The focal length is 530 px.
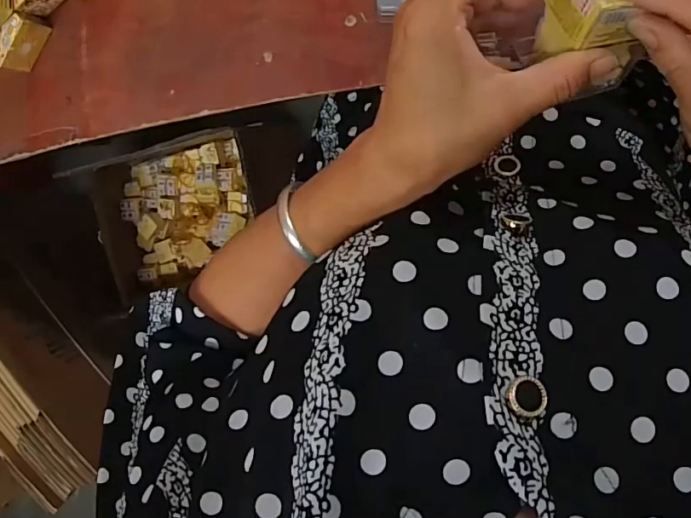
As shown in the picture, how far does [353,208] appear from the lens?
0.922 ft

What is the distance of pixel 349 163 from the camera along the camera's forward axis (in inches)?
11.01

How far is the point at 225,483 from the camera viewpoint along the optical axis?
0.691 ft

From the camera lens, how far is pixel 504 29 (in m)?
0.264

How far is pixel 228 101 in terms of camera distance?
0.403m

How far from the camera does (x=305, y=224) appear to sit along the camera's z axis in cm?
30.1

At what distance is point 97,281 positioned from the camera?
0.882 meters

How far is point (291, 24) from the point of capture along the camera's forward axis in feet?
1.248

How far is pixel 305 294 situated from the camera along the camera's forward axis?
0.848 feet
